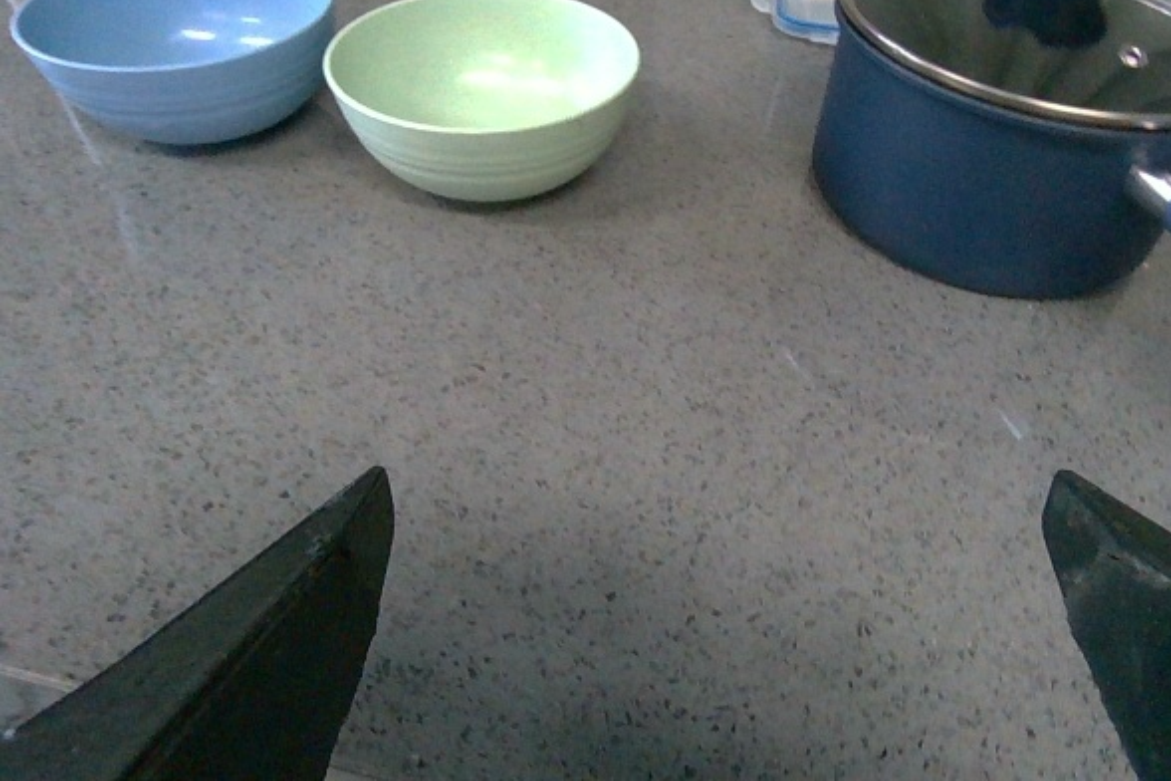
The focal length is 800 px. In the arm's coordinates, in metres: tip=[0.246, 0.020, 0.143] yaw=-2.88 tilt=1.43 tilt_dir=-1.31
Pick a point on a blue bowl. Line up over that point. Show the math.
Blue bowl: pixel (196, 44)
Going straight down, the gripper lands: below the picture
Error right in the picture ≈ -0.240 m
Error up in the picture ≈ 0.344 m
Picture right, in the arm's axes = (cos(yaw), sin(yaw)) = (cos(-2.88), sin(-2.88)) = (-0.966, -0.259)
Picture up, in the arm's axes = (-sin(yaw), cos(yaw)) = (0.259, -0.966)
Move = error right * picture right + error up * picture up = -0.240 * (-0.966, -0.259) + 0.344 * (0.259, -0.966) = (0.321, -0.270) m
Goal = tip + move = (0.246, 0.020) + (0.321, -0.270) = (0.567, -0.250) m
Length of the move = sqrt(0.321^2 + (-0.270)^2) = 0.419 m
Lined up before the move (within 0.02 m)? 0.419 >= 0.02, so no
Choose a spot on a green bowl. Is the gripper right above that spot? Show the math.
Green bowl: pixel (484, 92)
Going straight down, the gripper lands: below the picture
Error right in the picture ≈ -0.083 m
Error up in the picture ≈ 0.307 m
Picture right, in the arm's axes = (cos(yaw), sin(yaw)) = (cos(-2.88), sin(-2.88)) = (-0.966, -0.259)
Picture up, in the arm's axes = (-sin(yaw), cos(yaw)) = (0.259, -0.966)
Move = error right * picture right + error up * picture up = -0.083 * (-0.966, -0.259) + 0.307 * (0.259, -0.966) = (0.160, -0.275) m
Goal = tip + move = (0.246, 0.020) + (0.160, -0.275) = (0.406, -0.255) m
Length of the move = sqrt(0.160^2 + (-0.275)^2) = 0.318 m
Lined up (within 0.02 m)? 0.318 >= 0.02, so no
